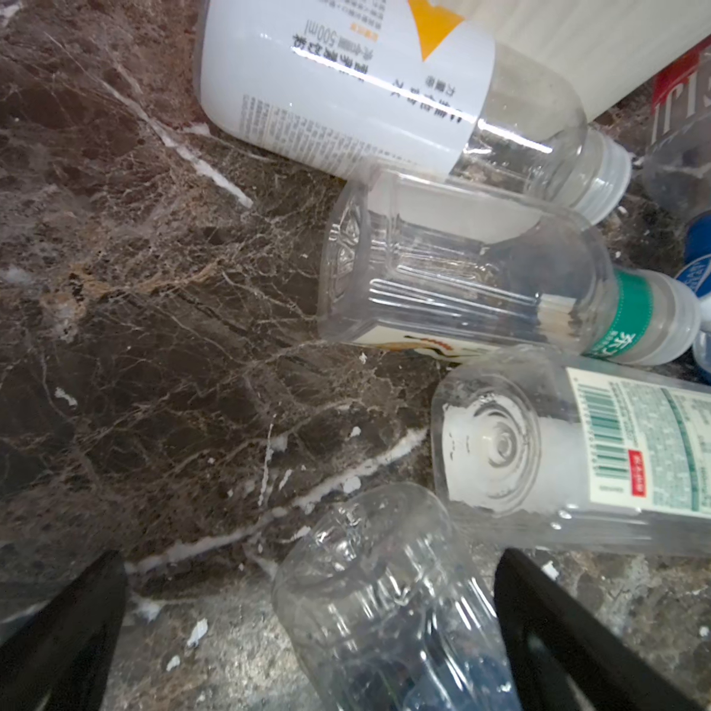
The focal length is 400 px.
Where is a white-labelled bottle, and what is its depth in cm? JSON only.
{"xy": [593, 455], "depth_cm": 11.6}
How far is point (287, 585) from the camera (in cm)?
15.8
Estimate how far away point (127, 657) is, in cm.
14.2
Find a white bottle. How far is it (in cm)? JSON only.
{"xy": [336, 82], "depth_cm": 14.0}
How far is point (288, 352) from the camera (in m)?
0.18
